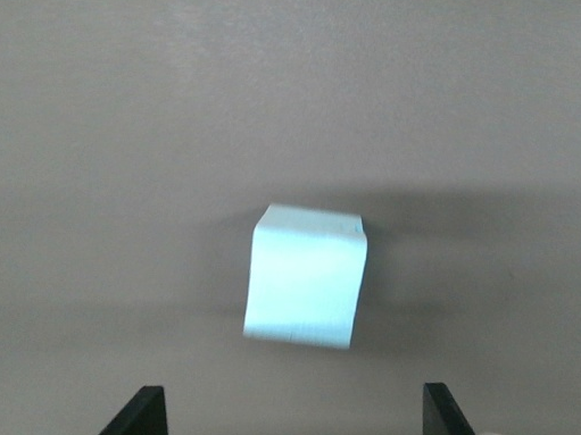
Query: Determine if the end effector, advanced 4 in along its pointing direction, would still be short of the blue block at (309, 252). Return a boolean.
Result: false
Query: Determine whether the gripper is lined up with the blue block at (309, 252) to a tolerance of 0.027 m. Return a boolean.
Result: false
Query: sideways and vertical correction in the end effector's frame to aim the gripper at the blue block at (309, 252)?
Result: right 0.1 in / up 2.1 in
